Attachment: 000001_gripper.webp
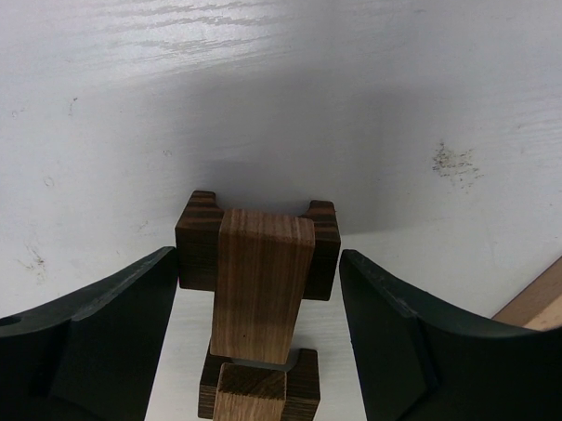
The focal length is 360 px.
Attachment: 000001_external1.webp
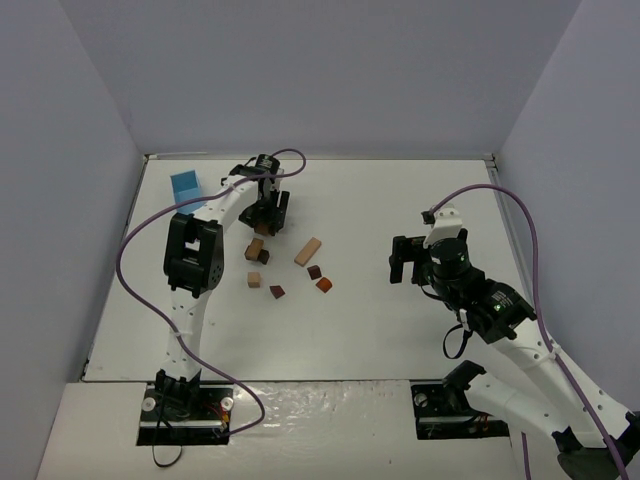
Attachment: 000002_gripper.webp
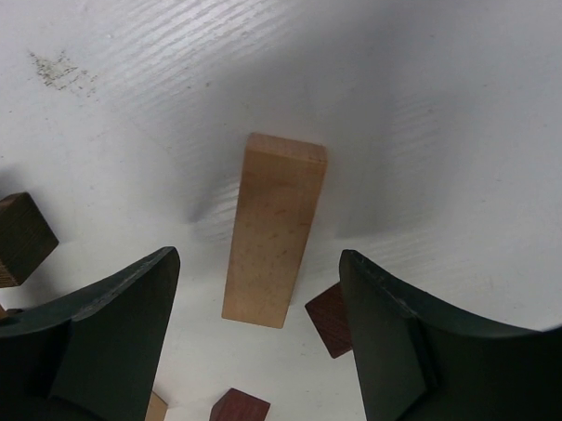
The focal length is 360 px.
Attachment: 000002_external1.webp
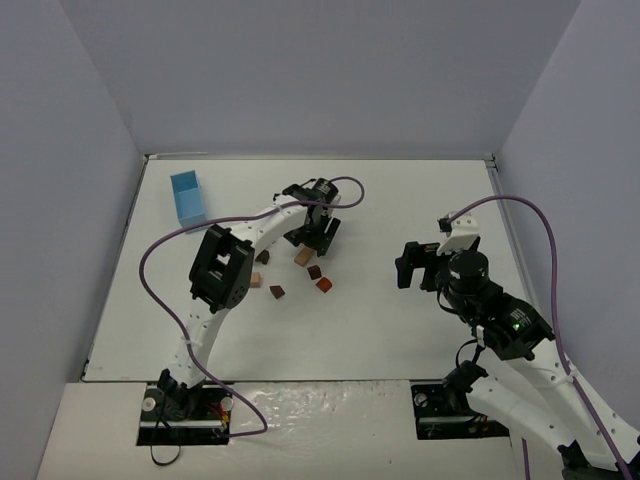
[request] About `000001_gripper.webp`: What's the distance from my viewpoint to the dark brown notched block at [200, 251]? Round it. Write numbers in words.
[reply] Five inches.
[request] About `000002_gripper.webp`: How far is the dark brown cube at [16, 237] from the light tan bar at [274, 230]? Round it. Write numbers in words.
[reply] Four inches.
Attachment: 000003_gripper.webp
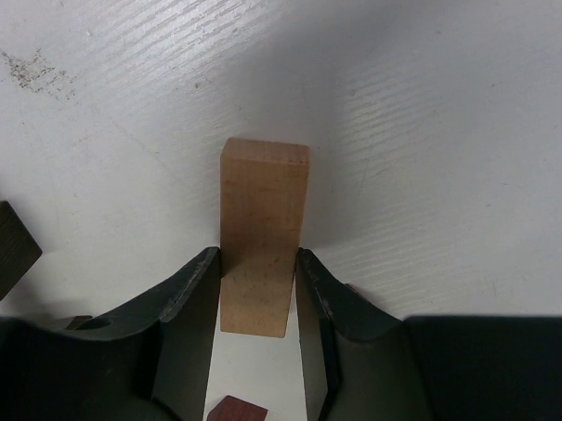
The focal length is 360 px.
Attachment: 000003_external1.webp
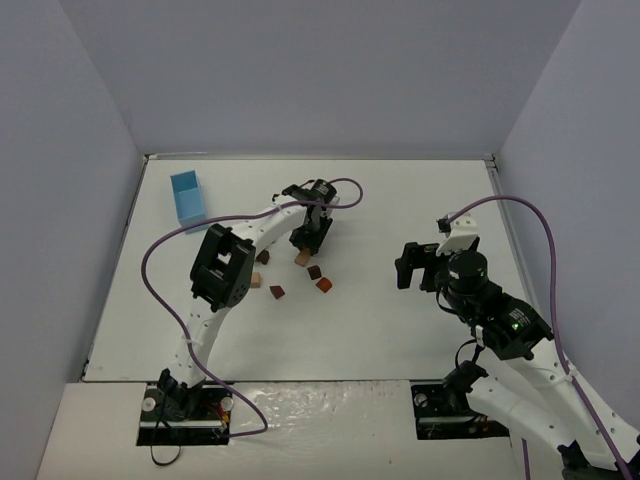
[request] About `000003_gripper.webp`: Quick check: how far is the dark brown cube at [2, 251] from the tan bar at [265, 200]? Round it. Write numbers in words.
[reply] Four inches.
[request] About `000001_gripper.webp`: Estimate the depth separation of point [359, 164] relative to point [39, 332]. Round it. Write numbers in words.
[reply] Three inches.
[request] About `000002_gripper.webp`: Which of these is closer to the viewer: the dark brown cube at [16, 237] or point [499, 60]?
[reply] Point [499, 60].
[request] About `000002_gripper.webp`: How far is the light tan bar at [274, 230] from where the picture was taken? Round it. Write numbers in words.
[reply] Six inches.
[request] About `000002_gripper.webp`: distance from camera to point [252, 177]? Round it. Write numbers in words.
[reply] Five inches.
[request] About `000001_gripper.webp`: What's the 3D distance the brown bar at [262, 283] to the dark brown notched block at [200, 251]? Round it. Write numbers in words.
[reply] One inch.
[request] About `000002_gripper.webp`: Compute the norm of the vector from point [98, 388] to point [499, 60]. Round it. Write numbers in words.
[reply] Six inches.
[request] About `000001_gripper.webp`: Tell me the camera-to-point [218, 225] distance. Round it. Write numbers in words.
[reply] Five inches.
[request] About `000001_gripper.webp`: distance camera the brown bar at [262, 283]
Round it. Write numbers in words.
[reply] Five inches.
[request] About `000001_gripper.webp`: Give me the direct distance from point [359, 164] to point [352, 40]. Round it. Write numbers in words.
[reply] Two inches.
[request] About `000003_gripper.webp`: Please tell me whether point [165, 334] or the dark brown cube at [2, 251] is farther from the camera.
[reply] The dark brown cube at [2, 251].
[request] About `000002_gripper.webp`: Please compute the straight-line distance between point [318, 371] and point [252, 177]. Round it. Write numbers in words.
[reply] Five inches.
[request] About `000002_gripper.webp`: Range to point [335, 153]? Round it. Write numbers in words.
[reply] Six inches.
